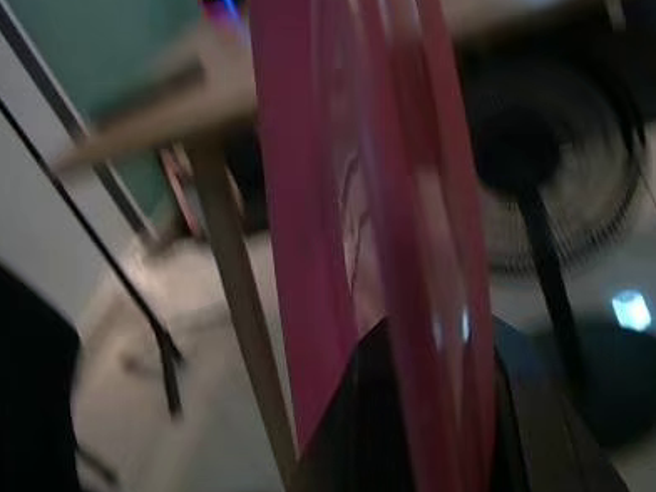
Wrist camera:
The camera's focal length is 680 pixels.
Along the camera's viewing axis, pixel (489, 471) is 7 centimeters out.
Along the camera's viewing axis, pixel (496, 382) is 8 centimeters out.
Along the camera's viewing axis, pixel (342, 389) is 8 centimeters out.
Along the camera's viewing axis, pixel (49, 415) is 95 centimeters out.
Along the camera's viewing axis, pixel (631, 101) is 81 centimeters out.
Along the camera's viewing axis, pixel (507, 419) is 7 centimeters out.
